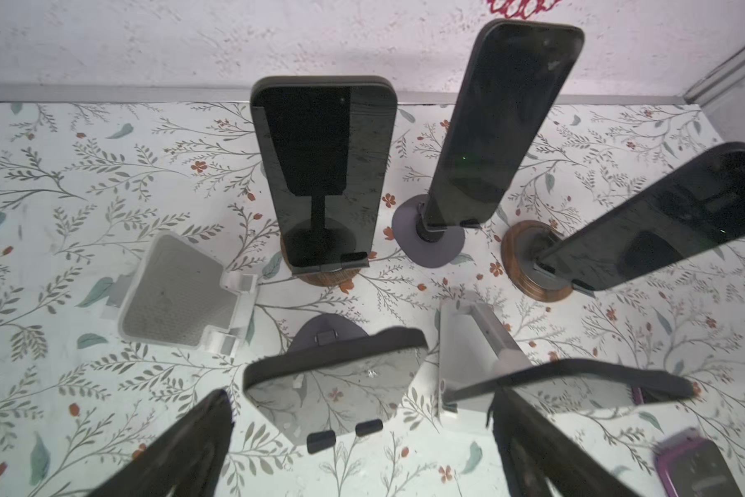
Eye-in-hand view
(1) If the two vertical halves of the frame changed places, would the glossy black phone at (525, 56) be found to the right of the centre line?
Solution: no
(2) Swinging the camera right or left would put the glossy black phone farther from the centre of view. Which is it?
Solution: left
